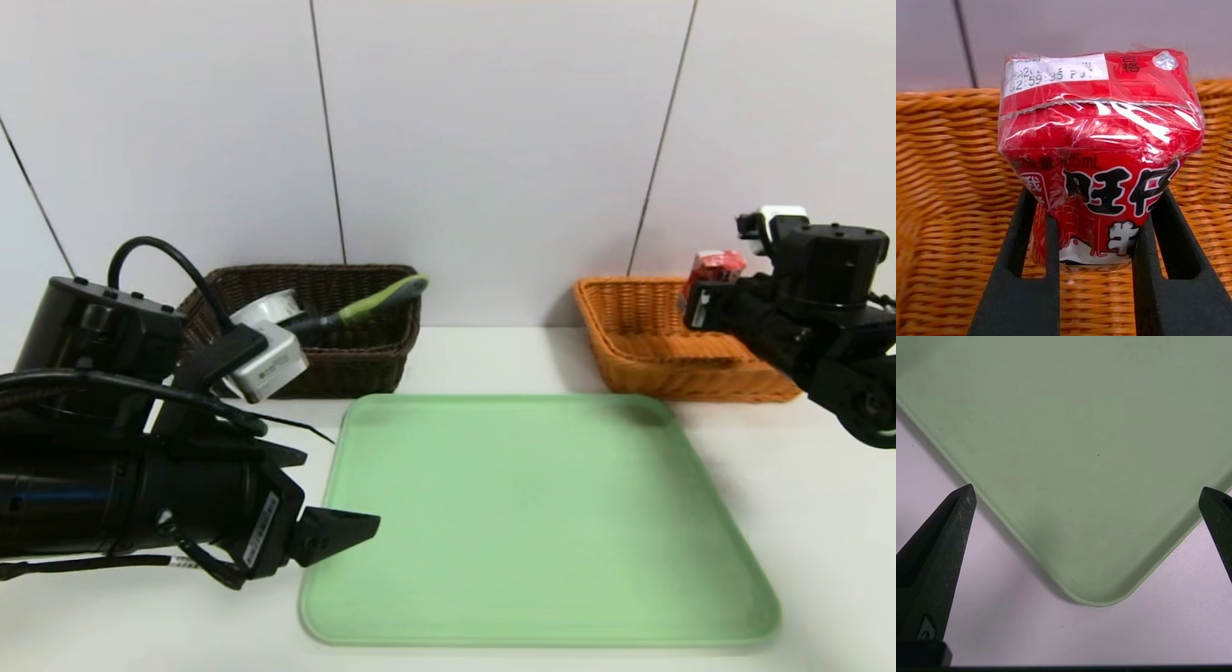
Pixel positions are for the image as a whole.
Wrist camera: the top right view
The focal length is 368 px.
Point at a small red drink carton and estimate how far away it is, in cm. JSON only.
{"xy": [1096, 160], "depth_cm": 7.7}
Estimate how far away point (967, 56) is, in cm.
20.2
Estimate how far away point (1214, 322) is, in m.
0.069
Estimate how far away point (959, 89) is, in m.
0.218
